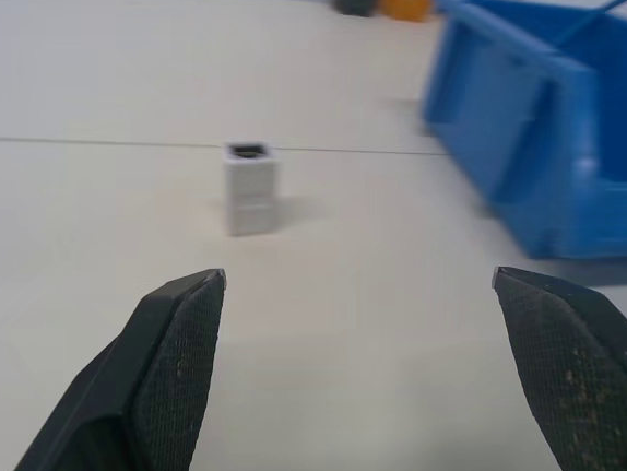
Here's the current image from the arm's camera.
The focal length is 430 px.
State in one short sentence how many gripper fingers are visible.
Two gripper fingers are visible.

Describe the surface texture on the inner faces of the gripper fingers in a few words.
fine, mesh-like ridged texture

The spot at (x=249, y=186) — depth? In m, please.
0.171 m.

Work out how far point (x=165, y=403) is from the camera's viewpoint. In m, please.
0.067 m.

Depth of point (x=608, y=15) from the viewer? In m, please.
0.265 m.

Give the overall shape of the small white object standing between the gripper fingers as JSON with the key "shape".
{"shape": "rectangular block"}

